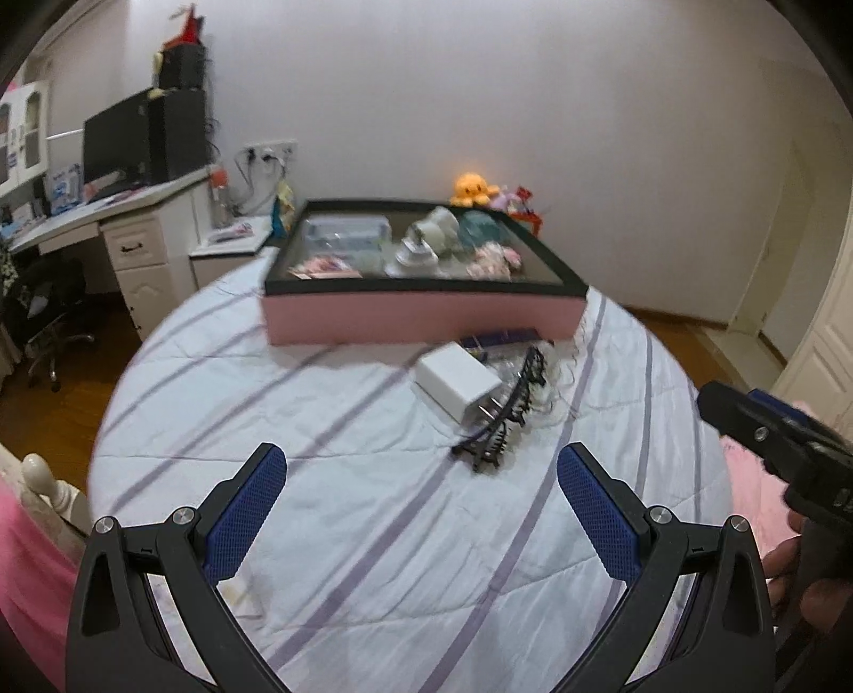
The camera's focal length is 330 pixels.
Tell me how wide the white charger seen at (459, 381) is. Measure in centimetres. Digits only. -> 5.2
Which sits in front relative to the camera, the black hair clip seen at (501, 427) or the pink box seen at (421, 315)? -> black hair clip
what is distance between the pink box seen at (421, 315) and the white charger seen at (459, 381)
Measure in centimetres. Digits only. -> 6.9
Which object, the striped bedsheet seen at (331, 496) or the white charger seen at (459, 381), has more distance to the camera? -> white charger
